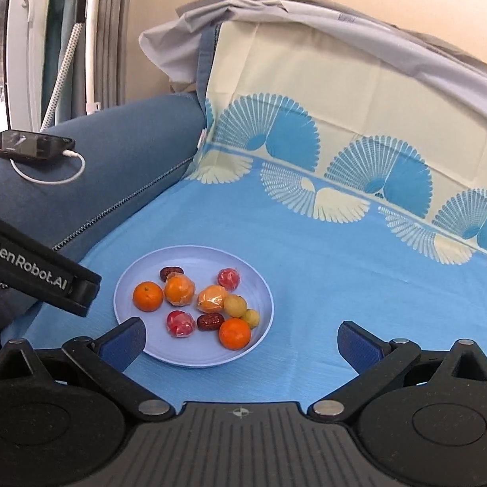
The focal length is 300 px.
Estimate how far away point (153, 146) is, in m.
0.53
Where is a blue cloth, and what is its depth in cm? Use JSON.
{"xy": [327, 273], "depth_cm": 47.8}
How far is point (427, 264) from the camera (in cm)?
53.0
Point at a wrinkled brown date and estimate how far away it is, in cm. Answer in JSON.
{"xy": [208, 321], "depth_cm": 34.8}
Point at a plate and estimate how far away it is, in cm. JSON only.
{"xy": [199, 350], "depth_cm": 33.1}
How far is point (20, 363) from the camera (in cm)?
7.0
